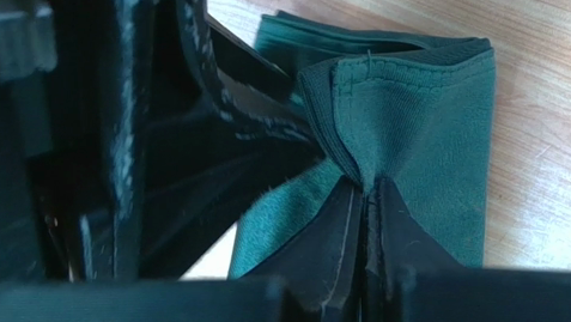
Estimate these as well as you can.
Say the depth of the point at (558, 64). roughly 16.6 cm
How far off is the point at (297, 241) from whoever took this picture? roughly 9.9 cm
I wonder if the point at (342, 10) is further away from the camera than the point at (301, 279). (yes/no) yes
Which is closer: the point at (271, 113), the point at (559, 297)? the point at (559, 297)
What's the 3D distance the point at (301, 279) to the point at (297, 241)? roughly 2.0 cm
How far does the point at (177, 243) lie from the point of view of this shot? roughly 13.7 cm
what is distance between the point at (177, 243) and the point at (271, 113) roughly 4.0 cm
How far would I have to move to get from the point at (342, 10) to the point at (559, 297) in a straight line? roughly 17.8 cm
